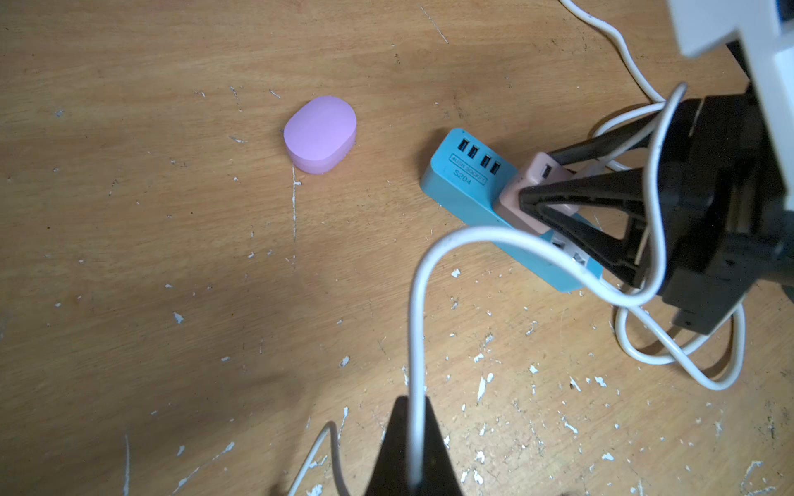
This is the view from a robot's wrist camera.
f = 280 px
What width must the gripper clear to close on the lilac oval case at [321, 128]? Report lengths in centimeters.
approximately 5.9 centimeters
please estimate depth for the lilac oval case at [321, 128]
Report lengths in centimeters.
approximately 20.6 centimeters
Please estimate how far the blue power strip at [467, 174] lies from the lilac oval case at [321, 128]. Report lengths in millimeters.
approximately 114 millimeters
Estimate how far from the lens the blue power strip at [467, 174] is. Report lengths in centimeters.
approximately 21.4 centimeters
